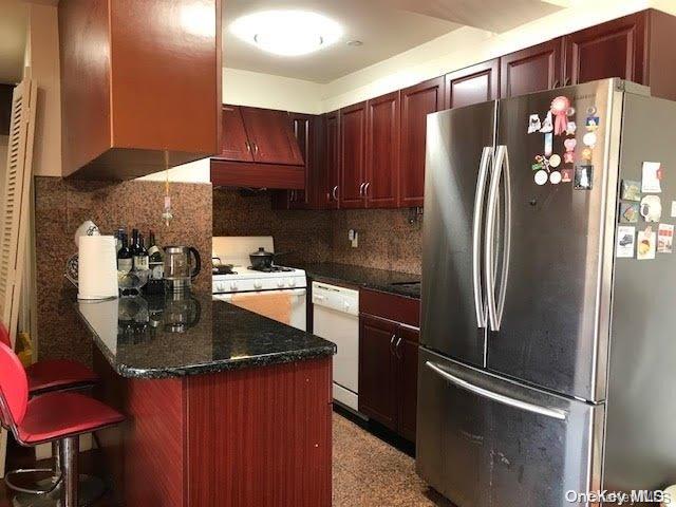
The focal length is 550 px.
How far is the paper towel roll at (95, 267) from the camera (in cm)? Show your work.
Edge pixels: (98, 235), (97, 299)
Real span ~ 28.6 cm
Span in the image = sqrt((98 - 97)**2 + (299 - 235)**2) = 64 px
Depth = focal length * real span / span in the image = 550 * 28.6 / 64 = 245.8 cm
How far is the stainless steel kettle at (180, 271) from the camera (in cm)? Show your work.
Edge pixels: (183, 245), (183, 290)
Real span ~ 23.0 cm
Span in the image = 290 - 245 = 45 px
Depth = focal length * real span / span in the image = 550 * 23.0 / 45 = 281.1 cm
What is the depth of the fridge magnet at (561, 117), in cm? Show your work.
Edge pixels: (558, 96), (564, 132)
Real span ~ 12.7 cm
Span in the image = sqrt((564 - 558)**2 + (132 - 96)**2) = 36 px
Depth = focal length * real span / span in the image = 550 * 12.7 / 36 = 194.0 cm
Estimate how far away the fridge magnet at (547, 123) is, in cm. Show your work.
Edge pixels: (550, 110), (543, 132)
Real span ~ 8.3 cm
Span in the image = sqrt((550 - 543)**2 + (132 - 110)**2) = 23 px
Depth = focal length * real span / span in the image = 550 * 8.3 / 23 = 198.5 cm
